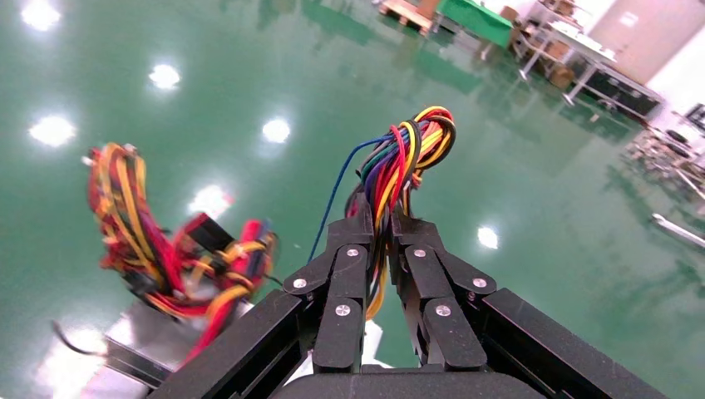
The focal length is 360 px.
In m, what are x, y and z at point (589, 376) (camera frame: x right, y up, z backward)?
(0.047, -0.035, -0.072)

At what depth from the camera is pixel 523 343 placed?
3.34 inches

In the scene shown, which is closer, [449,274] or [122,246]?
[449,274]

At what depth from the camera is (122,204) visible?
0.793 ft

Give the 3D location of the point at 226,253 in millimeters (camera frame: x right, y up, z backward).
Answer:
(-95, -37, -267)

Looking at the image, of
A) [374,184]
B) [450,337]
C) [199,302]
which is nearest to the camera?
[450,337]

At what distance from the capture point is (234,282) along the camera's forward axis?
0.816 ft

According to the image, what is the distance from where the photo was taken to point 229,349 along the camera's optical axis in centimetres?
7.9

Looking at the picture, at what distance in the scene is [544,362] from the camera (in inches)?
3.18

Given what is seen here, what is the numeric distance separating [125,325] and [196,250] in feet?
0.22

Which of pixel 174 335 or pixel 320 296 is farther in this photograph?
pixel 174 335

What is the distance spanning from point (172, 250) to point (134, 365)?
3.03 inches

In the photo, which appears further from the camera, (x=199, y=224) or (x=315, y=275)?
(x=199, y=224)

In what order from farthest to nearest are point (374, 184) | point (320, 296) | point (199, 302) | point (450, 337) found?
point (199, 302)
point (374, 184)
point (320, 296)
point (450, 337)

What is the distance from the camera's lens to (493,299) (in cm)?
9.5

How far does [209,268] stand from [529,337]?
0.22 meters

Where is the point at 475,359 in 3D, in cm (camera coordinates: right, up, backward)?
(2.5, -3.2, -7.5)

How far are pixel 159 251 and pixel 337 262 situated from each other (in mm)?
190

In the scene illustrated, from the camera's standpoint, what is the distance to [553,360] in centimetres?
7.8

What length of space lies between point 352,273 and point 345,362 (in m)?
0.03

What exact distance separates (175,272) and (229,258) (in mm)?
37

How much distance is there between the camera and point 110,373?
0.22 meters

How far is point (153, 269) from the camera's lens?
247mm
